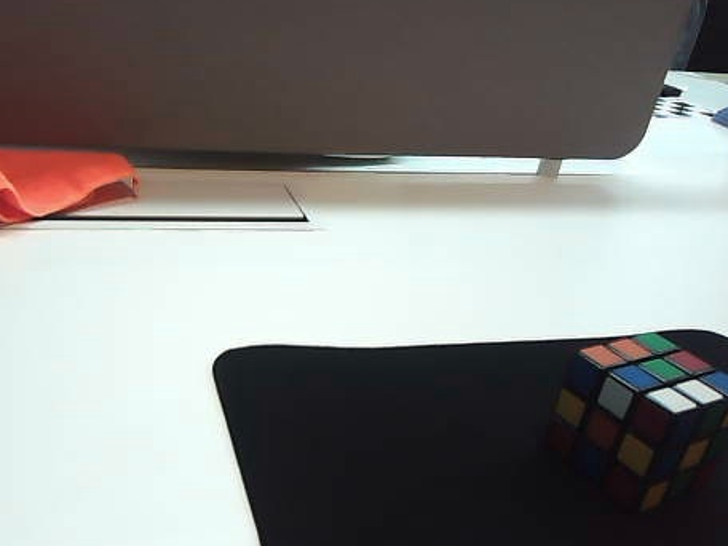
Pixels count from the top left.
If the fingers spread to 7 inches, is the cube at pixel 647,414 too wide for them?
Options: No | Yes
No
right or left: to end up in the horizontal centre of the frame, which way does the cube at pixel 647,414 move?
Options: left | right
left
